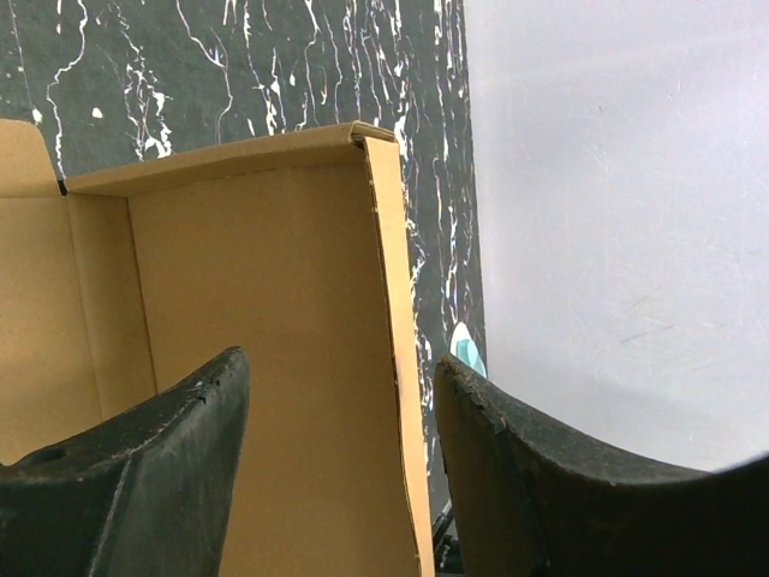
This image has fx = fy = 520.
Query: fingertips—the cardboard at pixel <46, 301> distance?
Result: Roughly 0.128 meters
